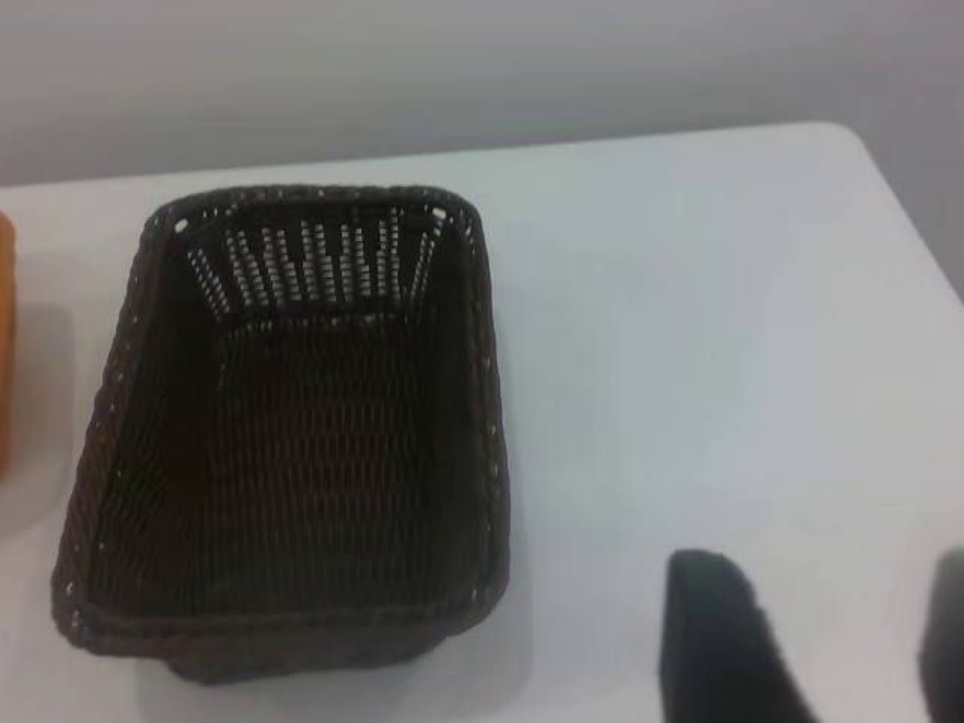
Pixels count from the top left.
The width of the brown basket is 20.0 centimetres.
